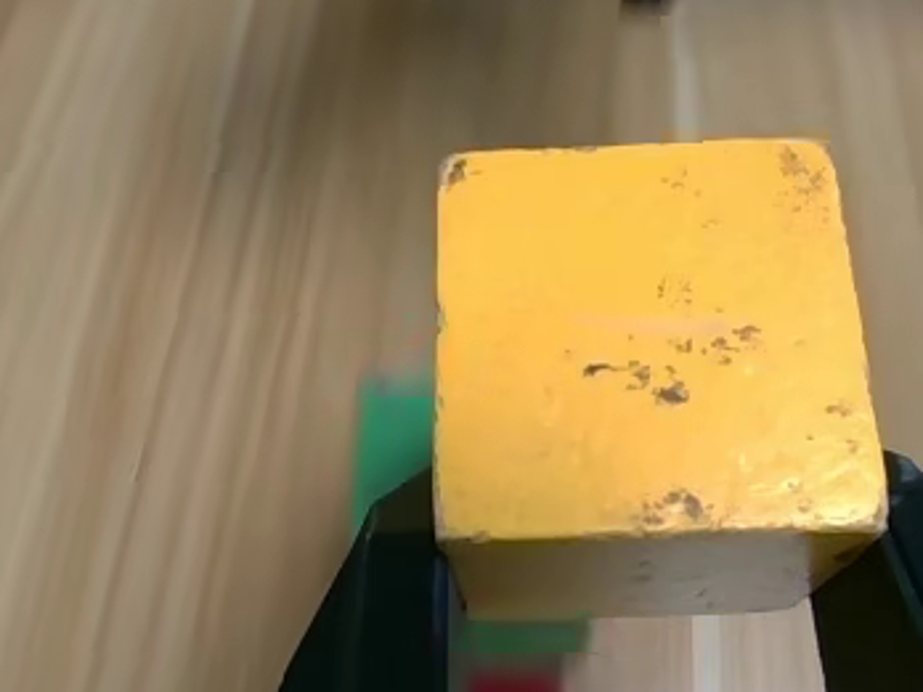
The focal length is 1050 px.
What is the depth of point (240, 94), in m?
0.311
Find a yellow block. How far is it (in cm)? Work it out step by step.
Location: (651, 372)
Edge pixels: (434, 390), (869, 369)
Size in the image = √((869 − 434)² + (390 − 369)²) = 436 px
Real size ≈ 4.1 cm
Distance = focal length × real size / size in the image = 1050 × 4.1 / 436 = 9.9 cm
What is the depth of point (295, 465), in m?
0.261
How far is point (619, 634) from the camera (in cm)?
24.0
